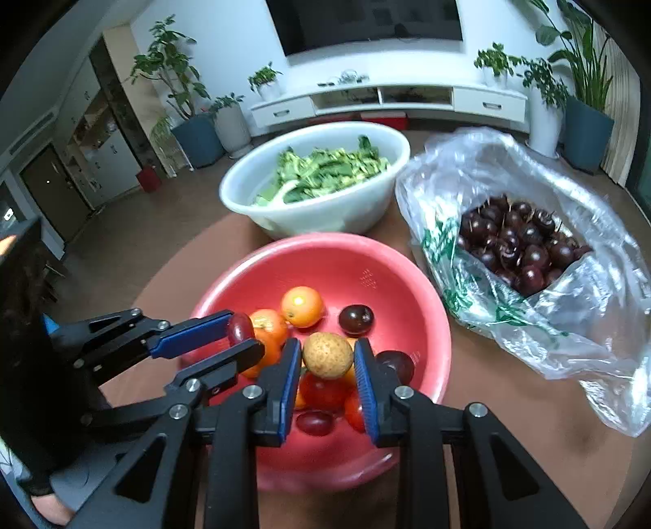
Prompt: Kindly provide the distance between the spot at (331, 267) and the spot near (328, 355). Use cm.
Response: 11.6 centimeters

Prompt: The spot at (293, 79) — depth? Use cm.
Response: 152.4 centimeters

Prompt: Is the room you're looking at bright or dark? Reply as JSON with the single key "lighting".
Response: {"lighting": "bright"}

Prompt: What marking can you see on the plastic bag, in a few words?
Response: Green printed design

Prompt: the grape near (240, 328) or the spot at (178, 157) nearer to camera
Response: the grape near (240, 328)

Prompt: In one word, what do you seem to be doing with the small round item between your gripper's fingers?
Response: Grasping

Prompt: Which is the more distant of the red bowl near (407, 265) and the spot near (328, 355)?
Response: the red bowl

